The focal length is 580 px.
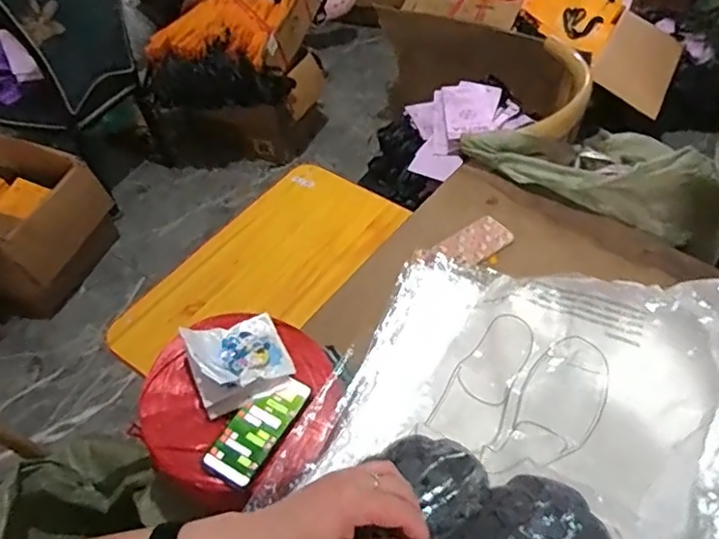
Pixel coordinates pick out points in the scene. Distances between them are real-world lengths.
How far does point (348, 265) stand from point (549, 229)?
425 mm

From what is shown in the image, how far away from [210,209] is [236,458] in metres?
1.59

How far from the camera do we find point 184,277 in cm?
112.7

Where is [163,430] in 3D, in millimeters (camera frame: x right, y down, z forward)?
(-268, 220, 791)

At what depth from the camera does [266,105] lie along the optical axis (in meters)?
2.19

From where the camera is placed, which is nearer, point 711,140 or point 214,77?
point 214,77

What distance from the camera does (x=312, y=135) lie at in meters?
2.52

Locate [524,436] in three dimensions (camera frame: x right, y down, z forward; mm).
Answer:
(151, 153, 530)

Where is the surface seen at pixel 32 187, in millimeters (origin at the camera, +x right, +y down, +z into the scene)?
(-1098, -274, 1939)

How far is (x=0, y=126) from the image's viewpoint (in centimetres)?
190.6

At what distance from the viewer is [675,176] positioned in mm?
1173

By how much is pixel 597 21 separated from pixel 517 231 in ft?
5.33

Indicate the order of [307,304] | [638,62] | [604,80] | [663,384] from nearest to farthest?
[663,384], [307,304], [604,80], [638,62]

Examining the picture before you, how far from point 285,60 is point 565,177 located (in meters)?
1.29

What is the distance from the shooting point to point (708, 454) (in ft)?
1.86

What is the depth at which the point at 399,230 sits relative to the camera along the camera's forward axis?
118.8 cm

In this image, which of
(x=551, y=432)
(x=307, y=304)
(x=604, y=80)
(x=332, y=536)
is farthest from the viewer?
(x=604, y=80)

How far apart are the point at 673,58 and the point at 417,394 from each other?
2.41 metres

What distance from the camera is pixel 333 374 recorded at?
0.66m

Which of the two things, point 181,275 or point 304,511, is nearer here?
point 304,511

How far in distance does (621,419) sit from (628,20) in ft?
7.84

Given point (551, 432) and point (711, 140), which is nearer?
point (551, 432)

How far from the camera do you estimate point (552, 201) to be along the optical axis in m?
1.26
